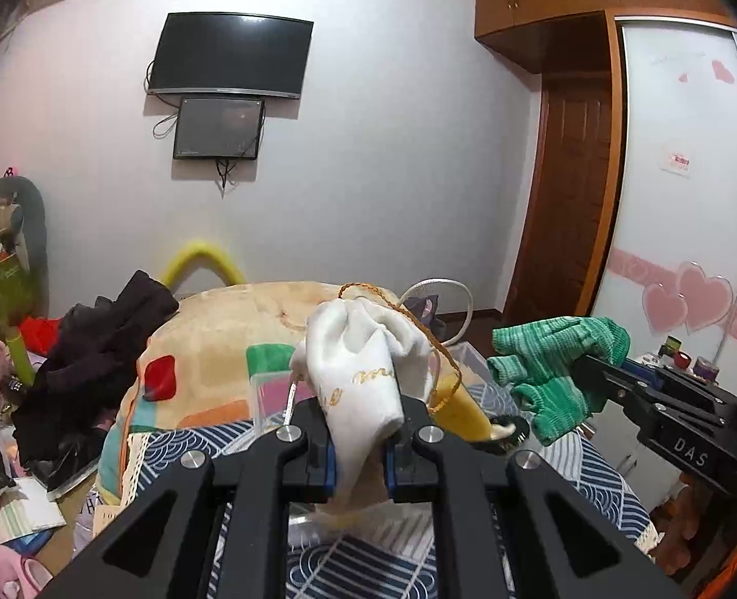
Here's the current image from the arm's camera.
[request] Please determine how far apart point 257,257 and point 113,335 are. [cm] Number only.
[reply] 97.5
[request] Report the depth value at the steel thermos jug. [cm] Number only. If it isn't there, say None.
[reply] None
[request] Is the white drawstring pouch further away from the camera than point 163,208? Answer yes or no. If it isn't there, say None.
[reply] no
